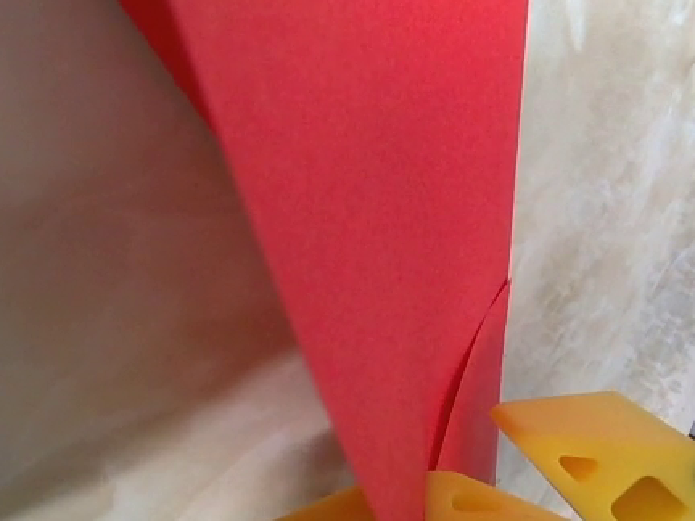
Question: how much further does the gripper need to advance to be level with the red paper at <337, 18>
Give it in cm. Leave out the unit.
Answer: 0.7

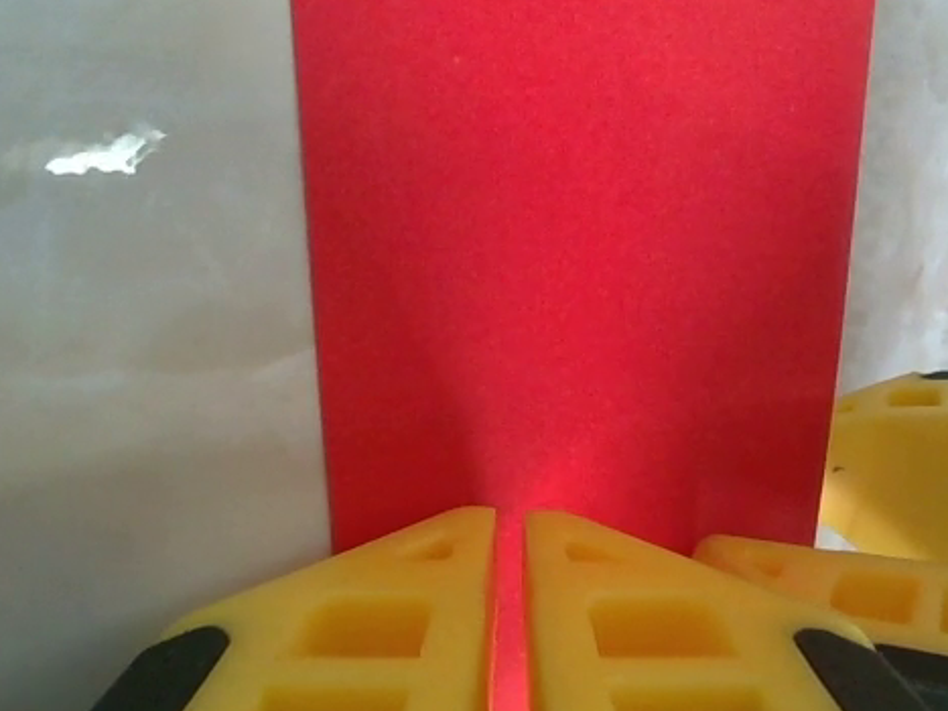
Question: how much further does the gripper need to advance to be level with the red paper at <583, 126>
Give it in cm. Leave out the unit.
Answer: 2.3

